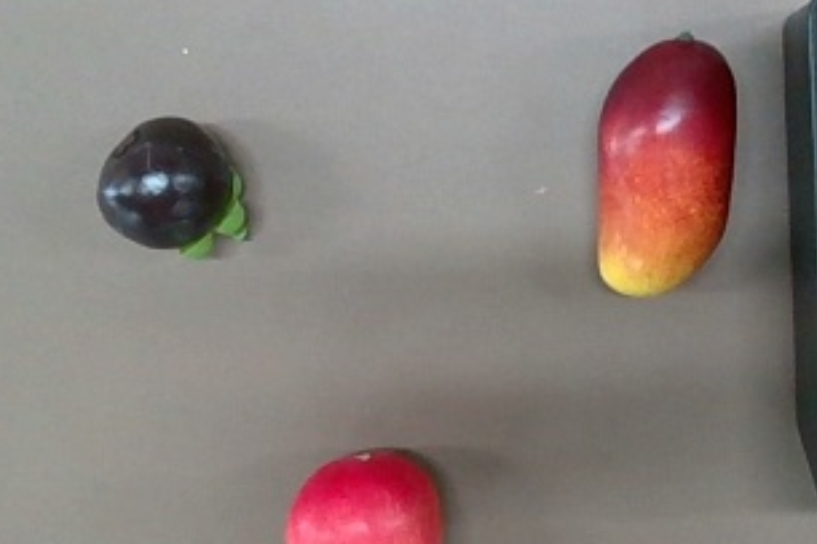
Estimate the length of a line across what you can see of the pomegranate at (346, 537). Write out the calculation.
True span ≈ 7.7 cm
Opposite edges: (285, 537), (446, 537)
Span in the image = 446 - 285 = 161 px
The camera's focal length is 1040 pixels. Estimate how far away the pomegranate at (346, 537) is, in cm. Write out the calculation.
Depth = focal length × true span / span in the image = 1040 × 7.7 / 161 = 49.7 cm
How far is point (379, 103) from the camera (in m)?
0.512
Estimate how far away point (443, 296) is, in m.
0.528
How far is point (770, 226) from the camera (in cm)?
51.7
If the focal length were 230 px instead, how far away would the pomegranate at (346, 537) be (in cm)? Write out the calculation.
Depth = focal length × true span / span in the image = 230 × 7.7 / 161 = 11.0 cm
